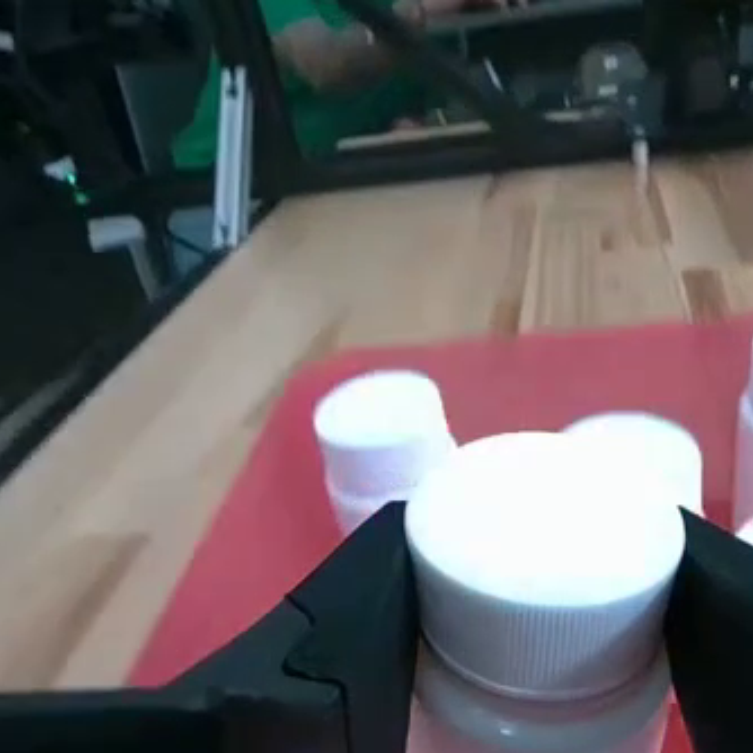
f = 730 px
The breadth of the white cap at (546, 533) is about 3.1 cm.
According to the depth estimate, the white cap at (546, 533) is 8.9 cm from the camera.
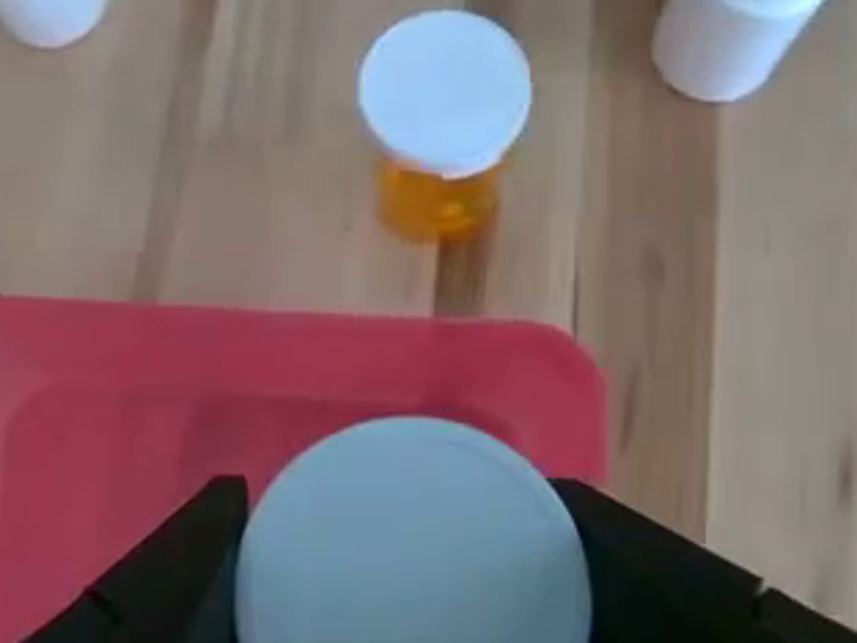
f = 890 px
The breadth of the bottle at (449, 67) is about 4.0 cm.
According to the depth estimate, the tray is 28.9 cm from the camera.
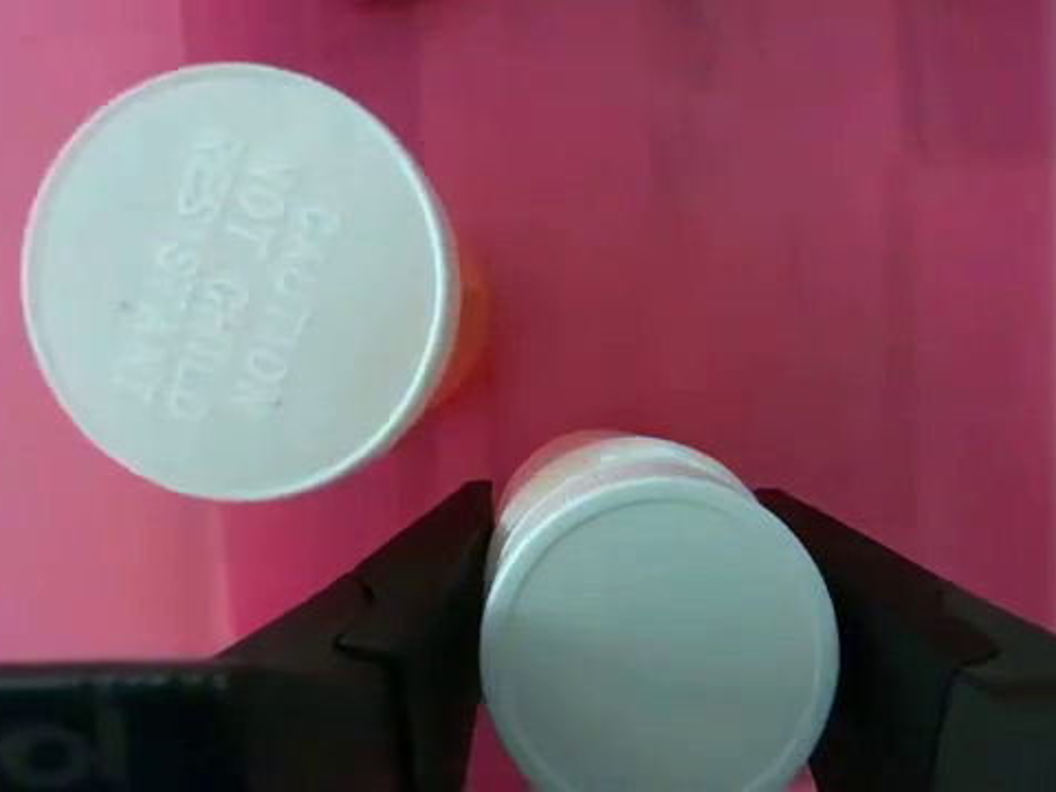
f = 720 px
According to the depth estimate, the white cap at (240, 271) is 7.3 cm from the camera.
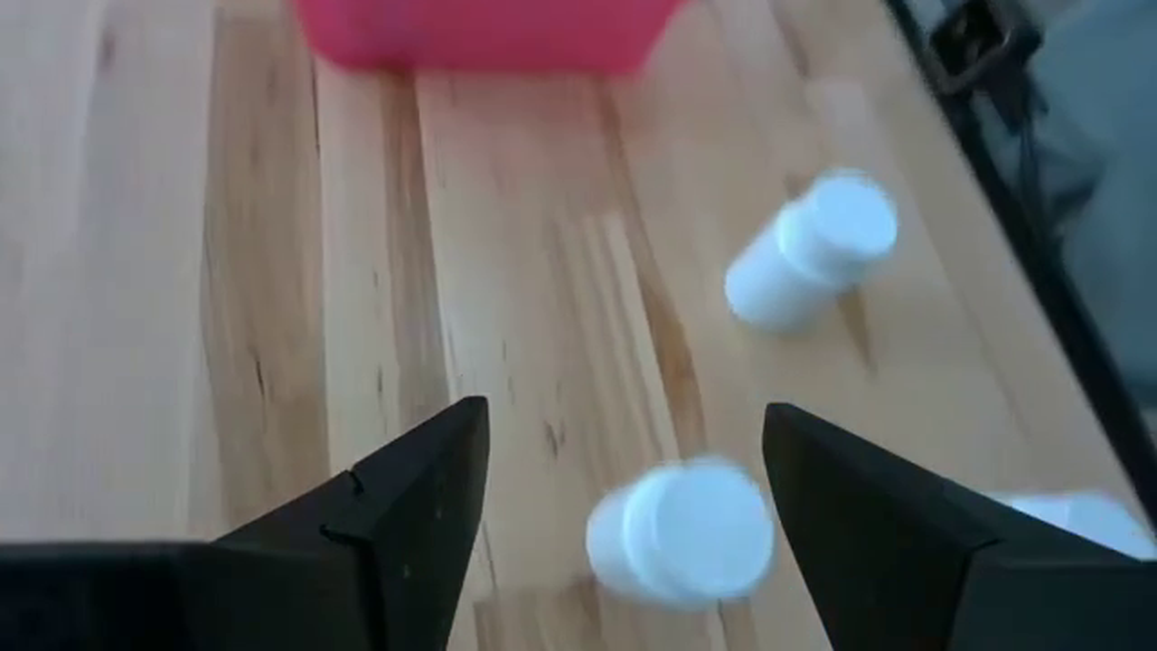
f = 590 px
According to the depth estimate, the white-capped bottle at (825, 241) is 21.4 cm from the camera.
